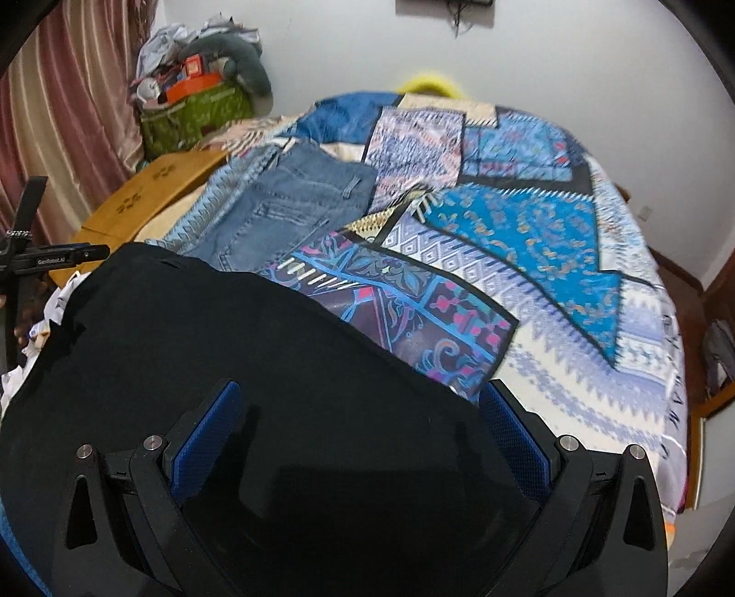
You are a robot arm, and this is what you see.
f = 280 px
<question>If I drew a straight line from the spot at pixel x=215, y=382 to the spot at pixel x=555, y=280, how long would it be in centimeters?</question>
<answer>27.7</answer>
<question>Of the spot at pixel x=193, y=438 and the spot at pixel x=520, y=230, is the latter farther from the camera?</question>
<answer>Yes.</answer>
<question>Which of these is closer to the viewer: the spot at pixel x=217, y=255 or the spot at pixel x=602, y=316?</question>
<answer>spot at pixel x=602, y=316</answer>
<question>Which is nearer to us in this shot, the spot at pixel x=320, y=344 or the spot at pixel x=555, y=280?</question>
<answer>spot at pixel x=320, y=344</answer>
<question>Along the viewing direction, how far away is the spot at pixel x=215, y=382 in centimeters?</question>
<answer>13.9</answer>
